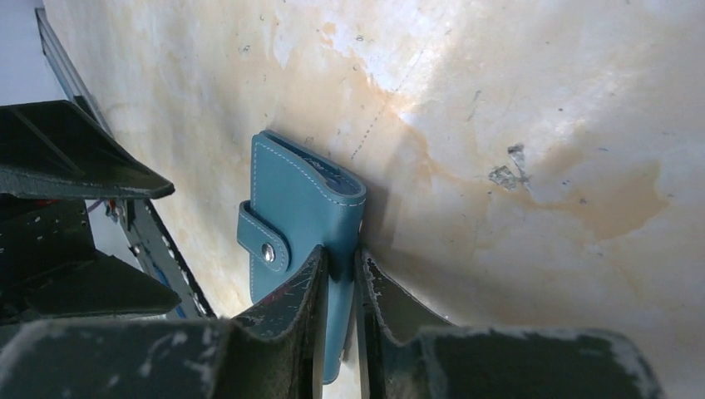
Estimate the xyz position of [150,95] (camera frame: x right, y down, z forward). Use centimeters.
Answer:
(-16.4, -8.7, 28.9)

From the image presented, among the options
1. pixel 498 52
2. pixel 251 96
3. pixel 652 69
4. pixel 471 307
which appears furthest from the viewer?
pixel 251 96

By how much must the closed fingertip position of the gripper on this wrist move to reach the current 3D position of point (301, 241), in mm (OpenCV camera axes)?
(-18, -3, 7)

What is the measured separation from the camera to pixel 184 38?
221mm

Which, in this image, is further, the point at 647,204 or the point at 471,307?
the point at 471,307

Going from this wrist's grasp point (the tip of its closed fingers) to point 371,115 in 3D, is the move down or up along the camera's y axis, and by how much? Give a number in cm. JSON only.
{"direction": "up", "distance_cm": 5.2}

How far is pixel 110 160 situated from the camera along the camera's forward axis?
167mm

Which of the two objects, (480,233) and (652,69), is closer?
(652,69)

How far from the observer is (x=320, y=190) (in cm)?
13.6

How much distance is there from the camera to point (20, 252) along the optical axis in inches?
7.54

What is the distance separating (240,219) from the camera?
0.609ft

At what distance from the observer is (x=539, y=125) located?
91 mm

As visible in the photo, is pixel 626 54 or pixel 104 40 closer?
pixel 626 54

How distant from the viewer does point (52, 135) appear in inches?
6.63

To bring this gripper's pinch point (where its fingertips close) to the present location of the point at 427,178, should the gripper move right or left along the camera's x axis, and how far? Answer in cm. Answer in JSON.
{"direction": "right", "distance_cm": 2.9}

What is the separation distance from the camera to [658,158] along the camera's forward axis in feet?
0.248

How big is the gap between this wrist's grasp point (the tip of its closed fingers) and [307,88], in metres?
0.070

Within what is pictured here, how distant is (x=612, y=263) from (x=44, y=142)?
0.218m

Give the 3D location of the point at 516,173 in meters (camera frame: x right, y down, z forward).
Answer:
(0.045, -0.008, 0.098)

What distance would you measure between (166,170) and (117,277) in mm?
123

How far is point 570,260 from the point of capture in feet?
0.306

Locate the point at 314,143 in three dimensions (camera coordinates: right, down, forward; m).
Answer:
(-0.017, -0.025, 0.156)

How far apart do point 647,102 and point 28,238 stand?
269 mm

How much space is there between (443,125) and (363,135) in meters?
0.034

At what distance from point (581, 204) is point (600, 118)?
0.069 feet

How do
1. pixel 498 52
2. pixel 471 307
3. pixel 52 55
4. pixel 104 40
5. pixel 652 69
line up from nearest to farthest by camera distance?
pixel 652 69 < pixel 498 52 < pixel 471 307 < pixel 104 40 < pixel 52 55
